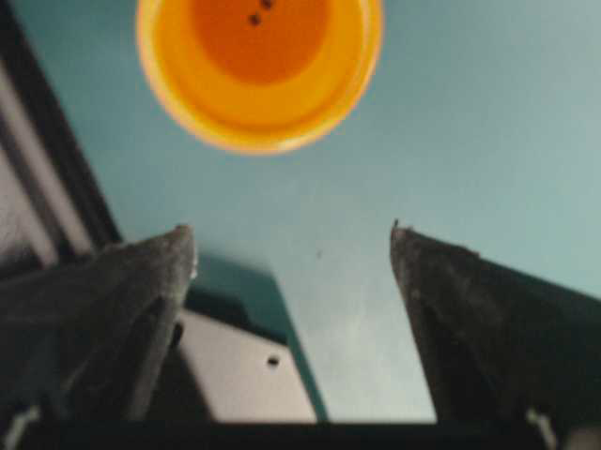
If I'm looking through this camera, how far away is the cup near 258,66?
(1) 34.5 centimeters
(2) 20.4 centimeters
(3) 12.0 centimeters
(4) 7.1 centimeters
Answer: (2)
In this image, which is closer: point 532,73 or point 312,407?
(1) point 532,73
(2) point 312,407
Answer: (1)
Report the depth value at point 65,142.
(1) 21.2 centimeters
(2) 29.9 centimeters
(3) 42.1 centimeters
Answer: (1)
